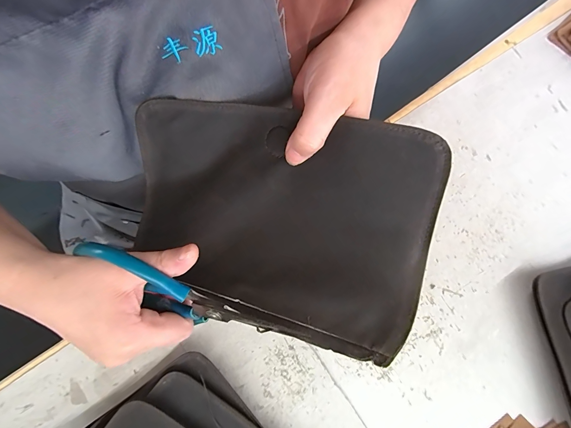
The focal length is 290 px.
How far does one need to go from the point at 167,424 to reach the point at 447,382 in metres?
0.26

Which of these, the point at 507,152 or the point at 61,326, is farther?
the point at 507,152

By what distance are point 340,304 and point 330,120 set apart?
0.12 metres

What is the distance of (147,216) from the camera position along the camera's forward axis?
25.4 cm

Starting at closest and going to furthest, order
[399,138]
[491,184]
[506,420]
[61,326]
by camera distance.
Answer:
[399,138]
[61,326]
[506,420]
[491,184]

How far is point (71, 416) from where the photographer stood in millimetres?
279

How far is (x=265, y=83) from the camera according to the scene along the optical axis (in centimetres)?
22.1

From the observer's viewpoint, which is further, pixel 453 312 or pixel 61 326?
pixel 453 312

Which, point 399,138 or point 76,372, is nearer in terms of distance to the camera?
point 399,138

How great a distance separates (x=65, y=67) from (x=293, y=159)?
0.15 m

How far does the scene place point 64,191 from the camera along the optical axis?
0.42 meters

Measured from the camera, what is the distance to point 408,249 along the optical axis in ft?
0.62

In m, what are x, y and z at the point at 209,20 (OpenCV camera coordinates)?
(-0.046, -0.118, 0.179)

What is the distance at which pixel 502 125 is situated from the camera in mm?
343

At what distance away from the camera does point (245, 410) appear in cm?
27.0

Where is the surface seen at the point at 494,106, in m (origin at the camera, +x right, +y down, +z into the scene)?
(0.247, -0.127, 0.348)

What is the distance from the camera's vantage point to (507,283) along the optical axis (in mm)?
309

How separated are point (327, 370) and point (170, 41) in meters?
0.30

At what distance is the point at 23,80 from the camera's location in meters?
0.18

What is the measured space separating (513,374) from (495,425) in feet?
0.17

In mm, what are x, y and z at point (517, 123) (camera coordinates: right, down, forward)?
(271, -105, 343)

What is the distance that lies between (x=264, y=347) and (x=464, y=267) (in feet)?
0.74

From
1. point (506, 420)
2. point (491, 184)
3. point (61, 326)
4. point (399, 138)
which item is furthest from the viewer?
point (491, 184)
